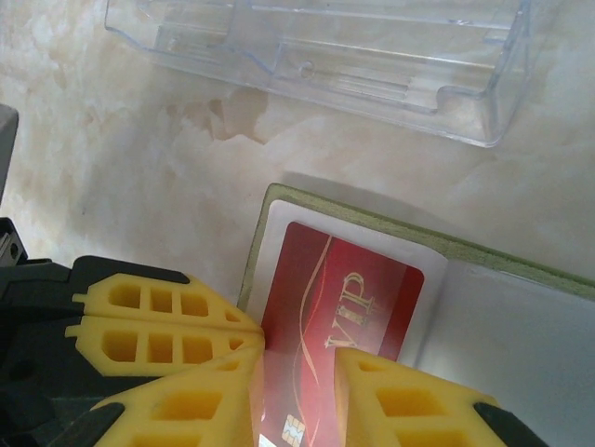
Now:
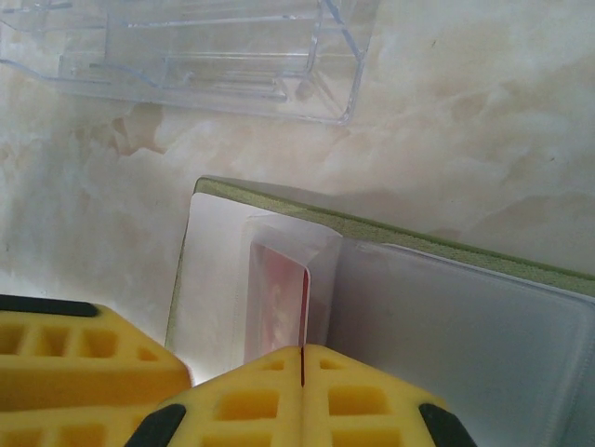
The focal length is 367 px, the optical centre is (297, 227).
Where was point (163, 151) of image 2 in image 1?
[263, 141]
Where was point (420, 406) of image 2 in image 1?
on the gripper
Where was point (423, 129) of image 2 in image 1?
[594, 169]
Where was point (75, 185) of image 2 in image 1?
[161, 161]
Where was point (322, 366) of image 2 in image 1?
on the gripper
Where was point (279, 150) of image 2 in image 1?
[403, 163]
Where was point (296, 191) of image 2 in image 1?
[417, 210]
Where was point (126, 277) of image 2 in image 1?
[207, 264]
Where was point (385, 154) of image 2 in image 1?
[537, 188]
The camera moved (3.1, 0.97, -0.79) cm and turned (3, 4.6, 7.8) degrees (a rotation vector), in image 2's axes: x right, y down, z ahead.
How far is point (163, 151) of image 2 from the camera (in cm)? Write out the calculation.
Same point in image 1: (263, 141)
Lens distortion: small
Without the rotation = (263, 141) rotated by (-3, -4.6, -7.8) degrees = (223, 167)
Parallax in x = 223 - 163 = 60 px
Pixels from centre = 223 - 297 = -74 px
Depth = (focal length * move right - pixels from centre * move ahead) / parallax = (367 * 3.1 - (-74) * (-0.79)) / 60 = (1137.7 - 58.46) / 60 = 1079.24 / 60 = 18.0 cm
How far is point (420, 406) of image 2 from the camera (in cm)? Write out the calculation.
Same point in image 1: it moves with the camera, so can't triangulate
Depth: about 6.3 cm
